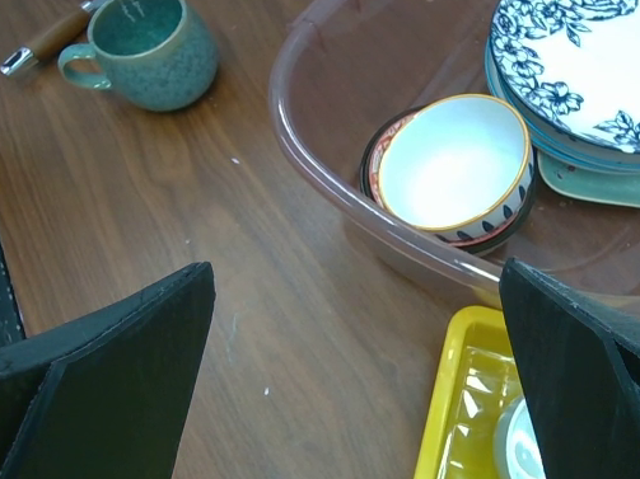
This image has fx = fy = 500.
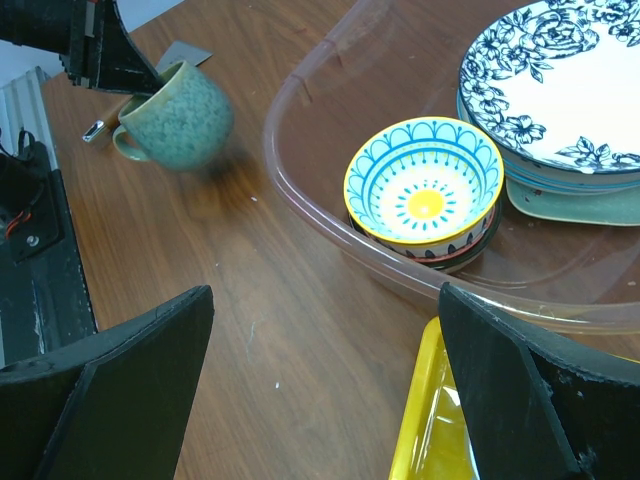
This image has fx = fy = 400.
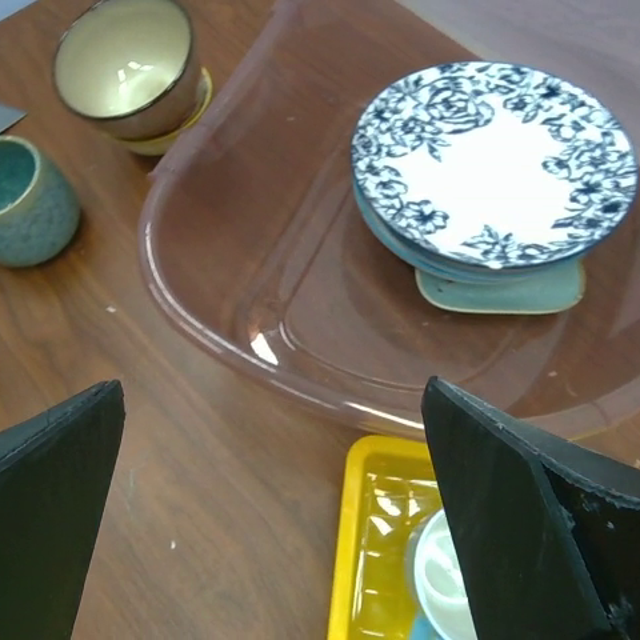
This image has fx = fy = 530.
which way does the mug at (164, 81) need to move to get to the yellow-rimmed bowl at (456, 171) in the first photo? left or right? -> Right.
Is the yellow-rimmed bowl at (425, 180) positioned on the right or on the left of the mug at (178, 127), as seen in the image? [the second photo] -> Right.
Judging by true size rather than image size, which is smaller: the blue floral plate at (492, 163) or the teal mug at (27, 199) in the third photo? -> The teal mug.
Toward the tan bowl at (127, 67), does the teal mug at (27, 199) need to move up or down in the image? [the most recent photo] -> Up.
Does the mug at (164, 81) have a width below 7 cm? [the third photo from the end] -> No.
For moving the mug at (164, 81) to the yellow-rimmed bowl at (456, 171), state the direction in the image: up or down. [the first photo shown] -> Down.
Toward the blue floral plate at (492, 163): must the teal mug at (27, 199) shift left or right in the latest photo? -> Right.
